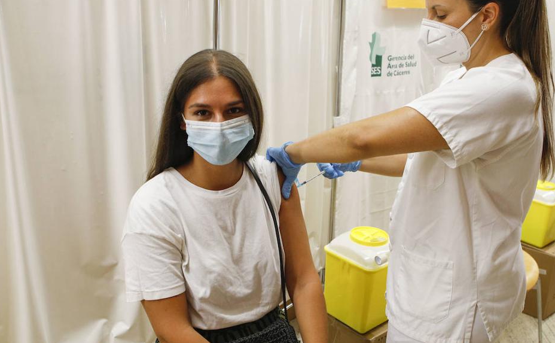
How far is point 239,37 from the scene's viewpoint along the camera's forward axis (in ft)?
6.90

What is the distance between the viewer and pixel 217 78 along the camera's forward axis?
45.7 inches

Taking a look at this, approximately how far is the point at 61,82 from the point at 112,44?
0.77 feet

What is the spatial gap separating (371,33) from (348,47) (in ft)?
0.61

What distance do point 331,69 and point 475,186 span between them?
1.58 metres

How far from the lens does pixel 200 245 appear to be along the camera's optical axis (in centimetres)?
118

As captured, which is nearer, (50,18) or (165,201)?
(165,201)

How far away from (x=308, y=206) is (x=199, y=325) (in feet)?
4.99

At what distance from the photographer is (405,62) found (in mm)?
2747

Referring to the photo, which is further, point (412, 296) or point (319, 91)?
point (319, 91)

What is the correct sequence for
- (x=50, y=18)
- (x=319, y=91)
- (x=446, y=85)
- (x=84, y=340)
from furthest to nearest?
1. (x=319, y=91)
2. (x=84, y=340)
3. (x=50, y=18)
4. (x=446, y=85)

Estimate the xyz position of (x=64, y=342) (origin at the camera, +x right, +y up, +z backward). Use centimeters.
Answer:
(-91, -73, -201)

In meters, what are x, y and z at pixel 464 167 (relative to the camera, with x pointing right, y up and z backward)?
(0.44, 0.01, -1.06)

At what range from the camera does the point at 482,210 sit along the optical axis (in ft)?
3.51

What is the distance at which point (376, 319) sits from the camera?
182 centimetres

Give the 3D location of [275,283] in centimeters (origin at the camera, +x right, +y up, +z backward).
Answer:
(-1, -31, -128)

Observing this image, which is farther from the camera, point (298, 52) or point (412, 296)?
point (298, 52)

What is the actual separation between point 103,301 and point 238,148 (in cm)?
126

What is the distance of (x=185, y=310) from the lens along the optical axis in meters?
1.14

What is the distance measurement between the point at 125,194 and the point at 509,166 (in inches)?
59.2

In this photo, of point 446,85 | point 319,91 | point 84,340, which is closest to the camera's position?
point 446,85

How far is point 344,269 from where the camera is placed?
5.88 feet

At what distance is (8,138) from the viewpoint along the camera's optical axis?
1.72 m
